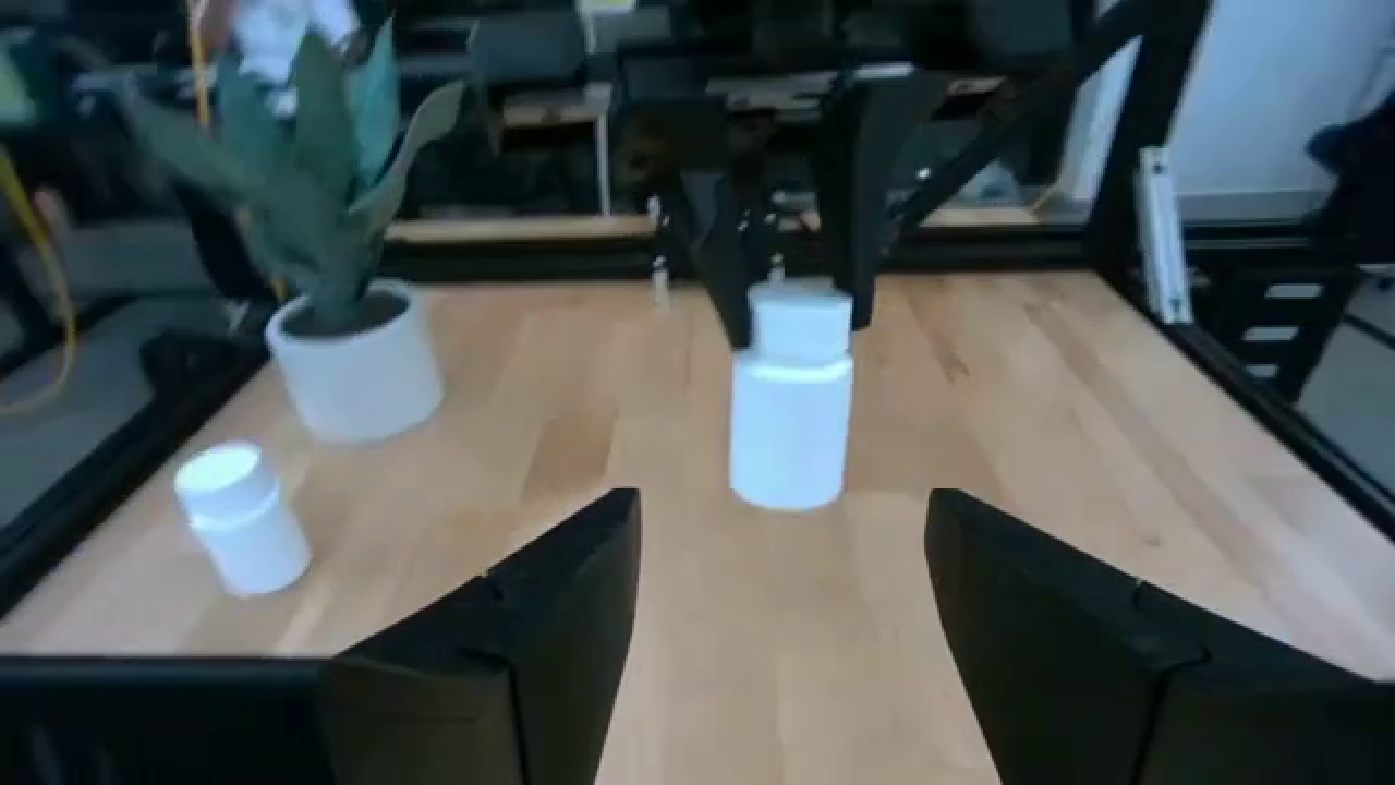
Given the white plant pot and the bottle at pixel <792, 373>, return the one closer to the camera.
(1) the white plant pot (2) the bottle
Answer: (2)
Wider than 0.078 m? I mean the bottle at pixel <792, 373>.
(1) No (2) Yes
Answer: (1)
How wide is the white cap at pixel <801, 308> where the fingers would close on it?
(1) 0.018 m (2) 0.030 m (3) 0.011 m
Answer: (2)
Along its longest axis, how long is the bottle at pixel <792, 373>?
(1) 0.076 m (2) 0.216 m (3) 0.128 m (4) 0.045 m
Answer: (1)
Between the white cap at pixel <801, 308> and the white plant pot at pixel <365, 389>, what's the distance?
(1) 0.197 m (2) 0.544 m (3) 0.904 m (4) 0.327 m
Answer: (4)
